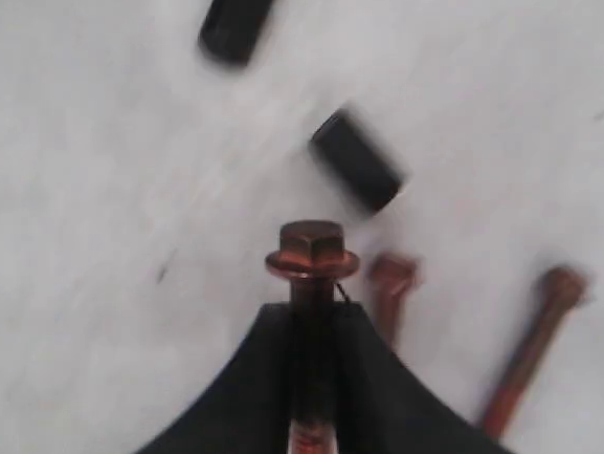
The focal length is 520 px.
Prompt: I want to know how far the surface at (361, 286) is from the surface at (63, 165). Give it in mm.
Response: 166 mm

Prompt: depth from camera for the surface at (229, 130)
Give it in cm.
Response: 28.6 cm

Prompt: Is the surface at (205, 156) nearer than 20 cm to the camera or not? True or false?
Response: false

